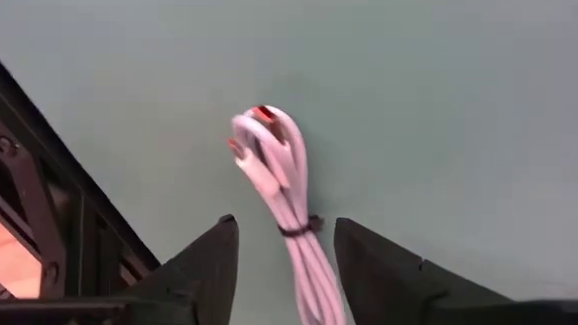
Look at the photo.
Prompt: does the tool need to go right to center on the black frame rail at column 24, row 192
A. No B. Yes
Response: A

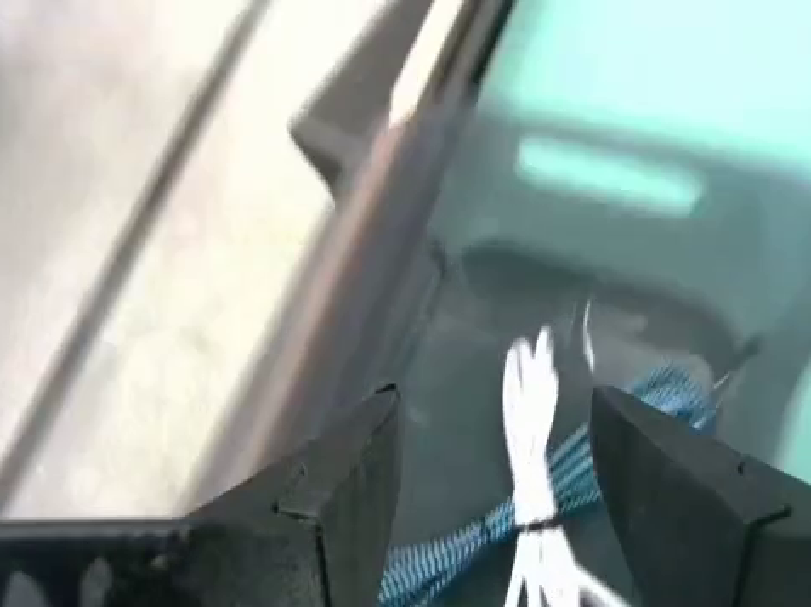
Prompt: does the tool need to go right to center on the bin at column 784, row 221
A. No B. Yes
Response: B

